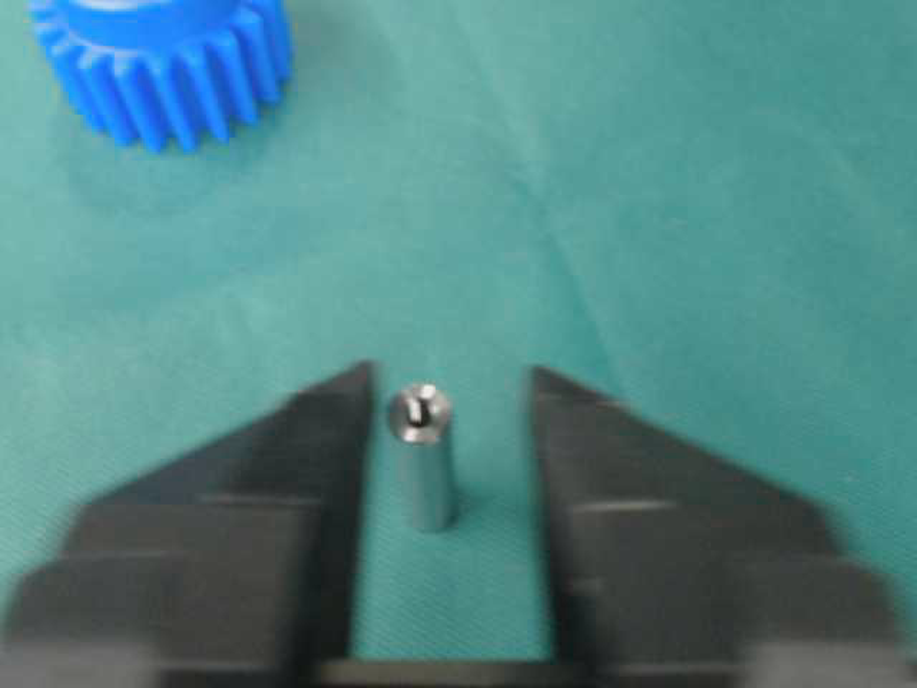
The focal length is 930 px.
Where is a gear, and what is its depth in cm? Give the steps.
Pixel: (159, 59)
Edge pixels: (56, 75), (290, 75)
Apparent size = 290 - 56 = 234 px
Actual size ≈ 6.1 cm
Depth = focal length · actual size / apparent size = 930 · 6.1 / 234 = 24.2 cm
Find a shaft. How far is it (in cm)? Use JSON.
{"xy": [423, 456], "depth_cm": 16.2}
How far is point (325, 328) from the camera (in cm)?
22.7
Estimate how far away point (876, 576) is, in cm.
8.3
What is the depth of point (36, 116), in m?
0.263
